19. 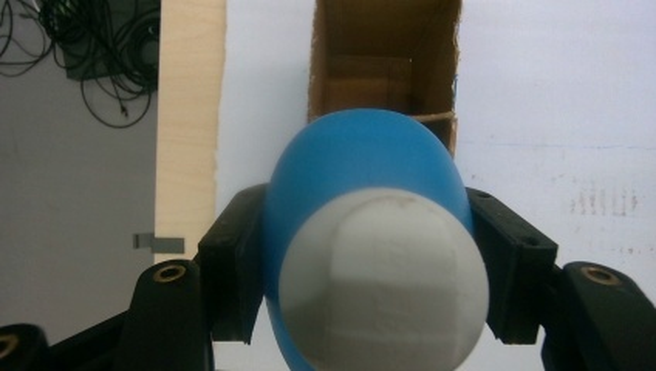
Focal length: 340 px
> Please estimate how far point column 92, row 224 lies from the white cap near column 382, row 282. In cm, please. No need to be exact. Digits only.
130
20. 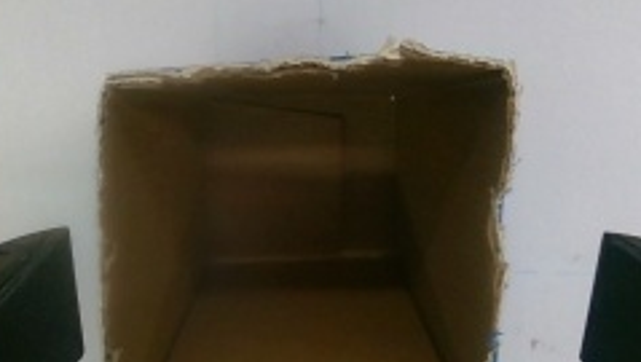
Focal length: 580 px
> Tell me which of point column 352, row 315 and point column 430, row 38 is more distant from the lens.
point column 430, row 38
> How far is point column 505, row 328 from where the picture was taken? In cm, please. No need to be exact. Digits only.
30
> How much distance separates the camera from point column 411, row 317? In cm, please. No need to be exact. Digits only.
23
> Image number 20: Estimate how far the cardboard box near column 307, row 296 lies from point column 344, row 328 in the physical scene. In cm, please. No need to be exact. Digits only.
4
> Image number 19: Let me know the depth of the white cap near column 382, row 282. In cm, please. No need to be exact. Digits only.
6
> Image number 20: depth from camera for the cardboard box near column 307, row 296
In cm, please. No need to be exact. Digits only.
26
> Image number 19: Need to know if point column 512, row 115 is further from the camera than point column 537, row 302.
yes
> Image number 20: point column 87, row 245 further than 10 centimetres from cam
yes
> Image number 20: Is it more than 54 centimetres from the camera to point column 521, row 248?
no
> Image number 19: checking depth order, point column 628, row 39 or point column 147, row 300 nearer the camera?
point column 147, row 300
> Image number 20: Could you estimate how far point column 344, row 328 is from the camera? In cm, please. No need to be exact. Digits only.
22
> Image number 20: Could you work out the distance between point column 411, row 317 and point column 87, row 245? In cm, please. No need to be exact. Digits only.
18
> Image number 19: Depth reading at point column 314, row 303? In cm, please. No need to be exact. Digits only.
6
